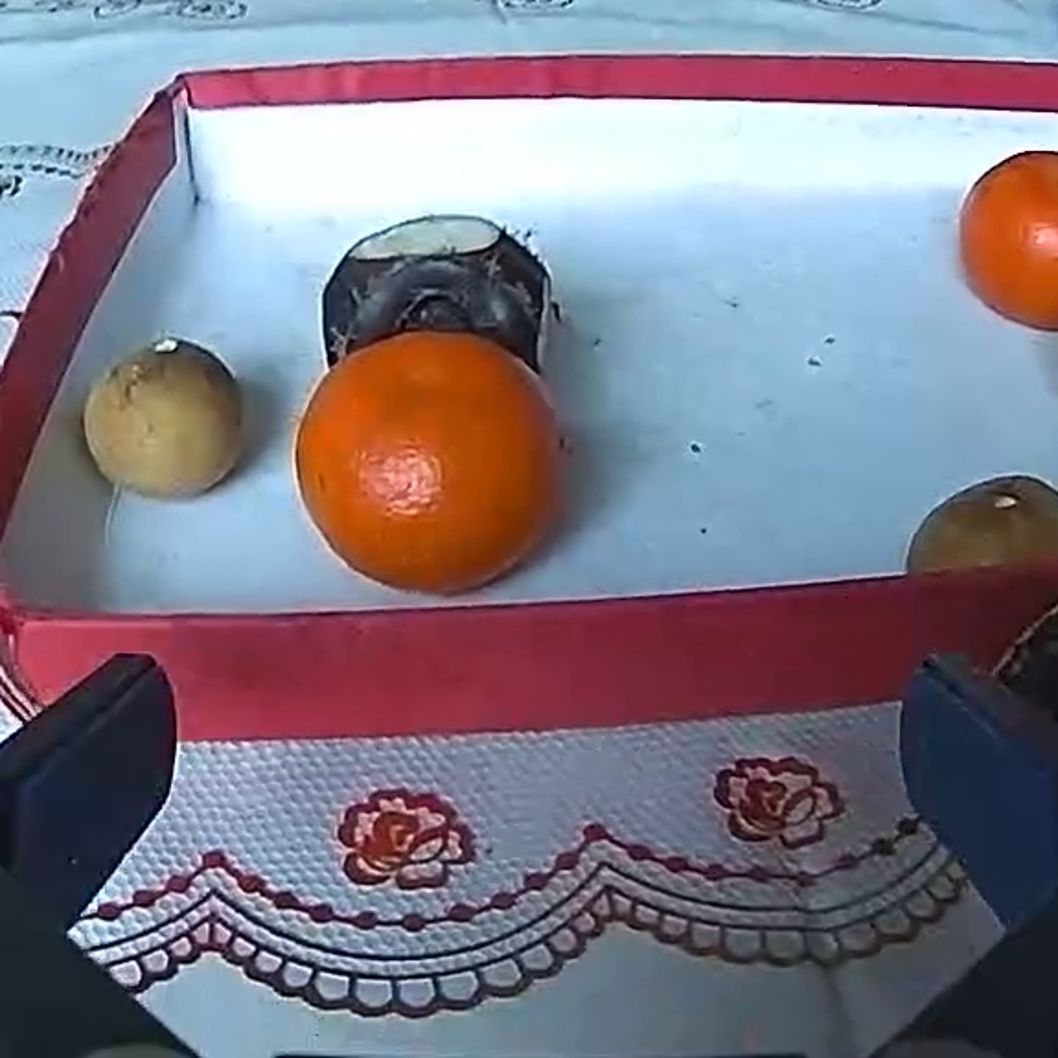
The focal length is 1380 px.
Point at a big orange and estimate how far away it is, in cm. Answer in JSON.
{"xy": [425, 444], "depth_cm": 20.7}
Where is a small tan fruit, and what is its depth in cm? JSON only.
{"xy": [161, 420], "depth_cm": 22.8}
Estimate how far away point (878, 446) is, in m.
0.261
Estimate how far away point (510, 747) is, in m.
0.196
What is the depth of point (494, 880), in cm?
17.7
